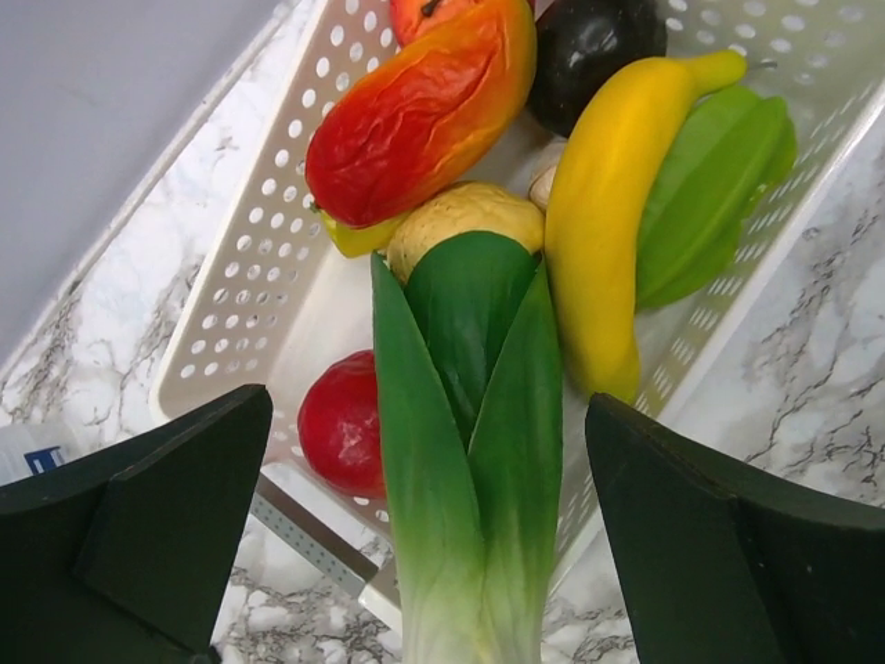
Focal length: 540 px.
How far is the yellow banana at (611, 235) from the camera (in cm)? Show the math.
Actual size ≈ 12.6 cm
Endpoints: (568, 364), (672, 58)
Size in the image = √((672 − 568)² + (364 − 58)²) = 323 px
Distance from the camera = focal length × actual size / size in the image = 540 × 12.6 / 323 = 21.1 cm
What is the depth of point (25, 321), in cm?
41.8
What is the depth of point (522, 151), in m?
0.28
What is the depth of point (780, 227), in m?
0.18
